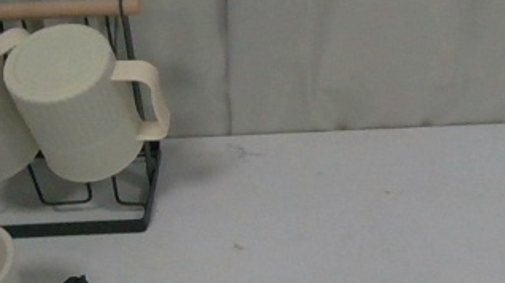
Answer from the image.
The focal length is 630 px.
Query: Teleop here, how wide is the cup at 67,83 so I can set the jaws? Tell me briefly.
Result: 9.7 cm, roughly.
